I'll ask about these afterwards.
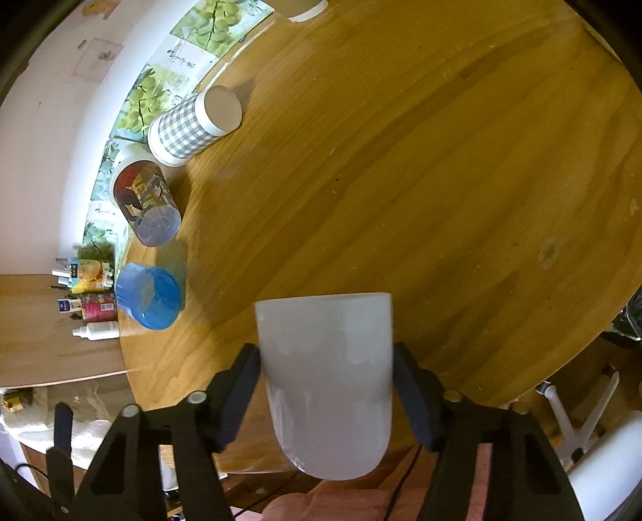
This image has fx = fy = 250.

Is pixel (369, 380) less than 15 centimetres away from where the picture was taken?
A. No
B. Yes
B
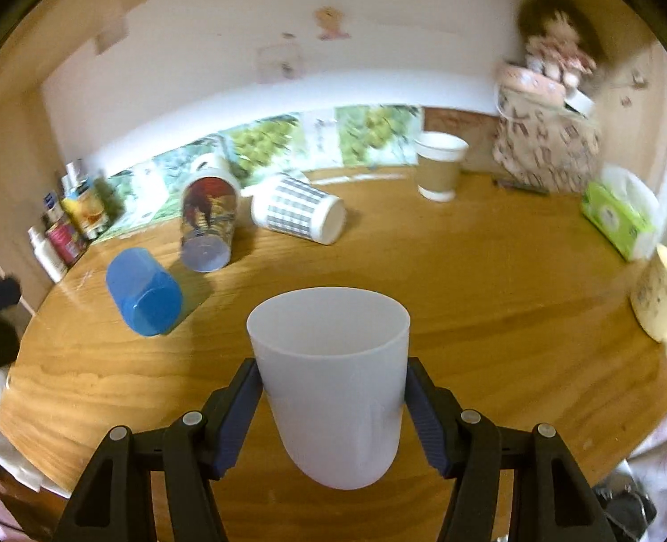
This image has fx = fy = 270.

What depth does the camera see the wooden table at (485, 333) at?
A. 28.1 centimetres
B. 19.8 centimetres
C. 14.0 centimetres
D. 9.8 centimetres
B
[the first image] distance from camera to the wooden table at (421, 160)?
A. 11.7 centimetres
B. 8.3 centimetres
A
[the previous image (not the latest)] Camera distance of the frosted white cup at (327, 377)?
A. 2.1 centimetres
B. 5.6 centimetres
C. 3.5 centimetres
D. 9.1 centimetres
D
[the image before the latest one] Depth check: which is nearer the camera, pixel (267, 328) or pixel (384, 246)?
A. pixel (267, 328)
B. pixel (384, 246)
A
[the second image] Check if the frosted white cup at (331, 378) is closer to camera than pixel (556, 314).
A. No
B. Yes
B
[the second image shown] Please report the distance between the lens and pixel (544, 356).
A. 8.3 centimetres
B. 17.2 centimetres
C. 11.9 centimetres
B
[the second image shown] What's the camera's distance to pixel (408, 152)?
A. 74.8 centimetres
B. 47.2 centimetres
B
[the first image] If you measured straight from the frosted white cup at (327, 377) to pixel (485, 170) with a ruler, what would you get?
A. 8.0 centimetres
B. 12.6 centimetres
B
